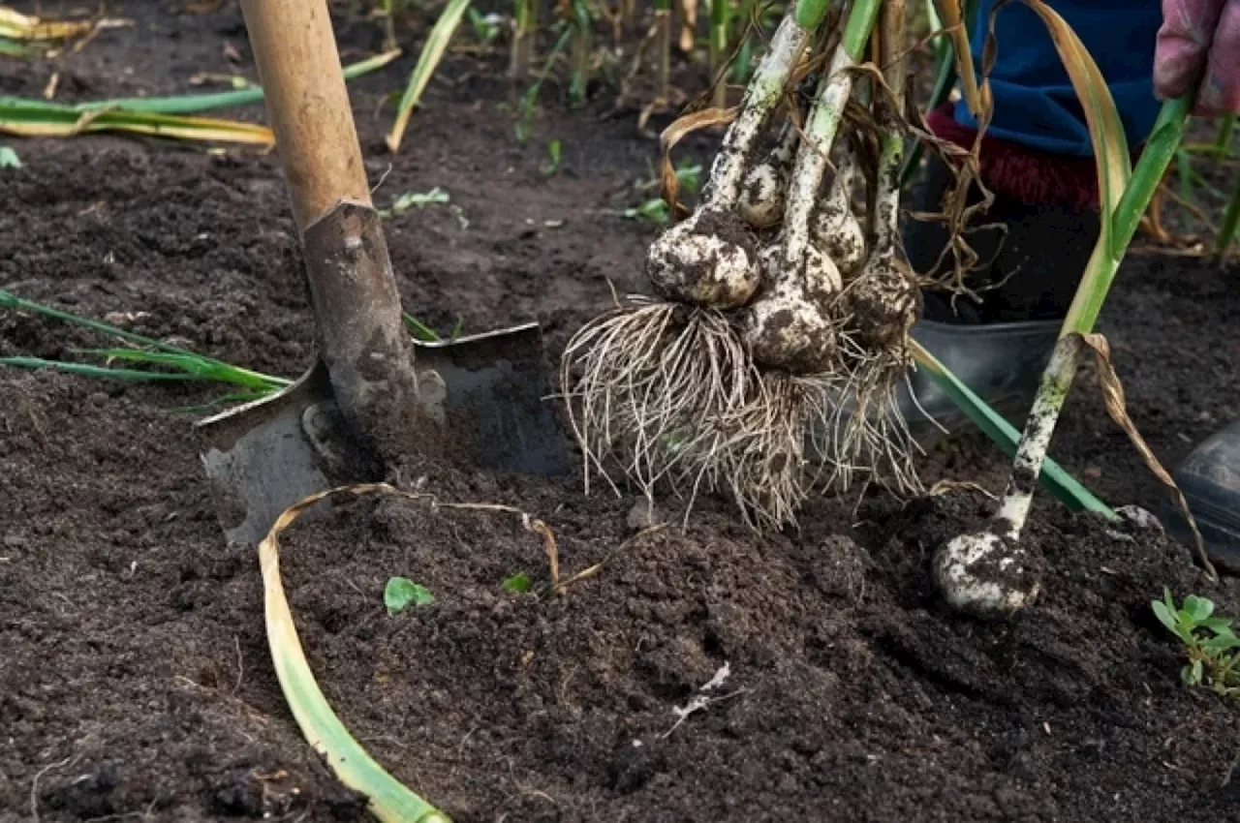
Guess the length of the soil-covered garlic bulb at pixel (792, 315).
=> 0.07 m
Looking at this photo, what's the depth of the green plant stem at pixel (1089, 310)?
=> 1.14 m
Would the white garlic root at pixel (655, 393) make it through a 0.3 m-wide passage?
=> Yep
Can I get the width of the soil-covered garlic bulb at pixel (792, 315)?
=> 0.05 m
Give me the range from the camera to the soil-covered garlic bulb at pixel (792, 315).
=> 1.16 m
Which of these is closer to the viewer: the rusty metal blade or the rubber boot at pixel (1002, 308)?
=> The rusty metal blade
